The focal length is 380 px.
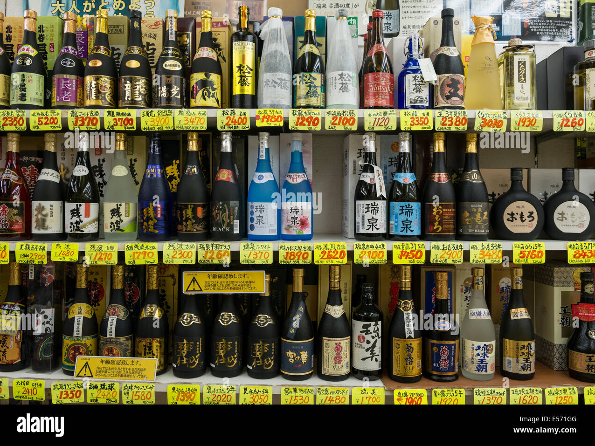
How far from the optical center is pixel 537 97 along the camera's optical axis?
1.39 metres

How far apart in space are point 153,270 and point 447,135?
1.21 m

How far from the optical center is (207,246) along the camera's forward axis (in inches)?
46.5

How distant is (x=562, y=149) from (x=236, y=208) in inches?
54.4

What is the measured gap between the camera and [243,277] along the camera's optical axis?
1.28 m

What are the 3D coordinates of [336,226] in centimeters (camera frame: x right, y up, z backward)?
(16, -1, -159)

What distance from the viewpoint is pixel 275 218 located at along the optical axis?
127cm

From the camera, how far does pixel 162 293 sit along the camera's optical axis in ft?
4.72

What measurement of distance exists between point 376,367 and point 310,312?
313 millimetres

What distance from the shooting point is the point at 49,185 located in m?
1.36

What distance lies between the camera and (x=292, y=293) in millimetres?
1371

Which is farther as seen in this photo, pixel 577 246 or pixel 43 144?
pixel 43 144

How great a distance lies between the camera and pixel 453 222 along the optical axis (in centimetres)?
127

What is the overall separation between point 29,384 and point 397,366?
1.20m

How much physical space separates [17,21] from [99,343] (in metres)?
1.24

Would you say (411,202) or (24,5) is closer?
(411,202)

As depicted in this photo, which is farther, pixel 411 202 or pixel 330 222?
pixel 330 222

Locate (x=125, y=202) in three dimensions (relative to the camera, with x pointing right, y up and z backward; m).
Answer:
(-0.60, 0.07, -1.31)

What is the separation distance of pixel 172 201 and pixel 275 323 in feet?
1.92

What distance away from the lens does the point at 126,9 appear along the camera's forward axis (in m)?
1.61

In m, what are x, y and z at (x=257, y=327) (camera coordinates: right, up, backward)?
(-0.14, -0.37, -1.32)
